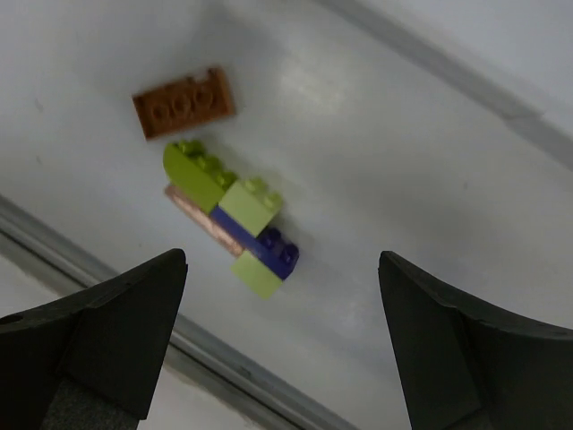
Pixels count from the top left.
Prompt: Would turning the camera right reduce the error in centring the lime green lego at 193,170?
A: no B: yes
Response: A: no

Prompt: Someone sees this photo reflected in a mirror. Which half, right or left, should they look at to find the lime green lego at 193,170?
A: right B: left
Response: A: right

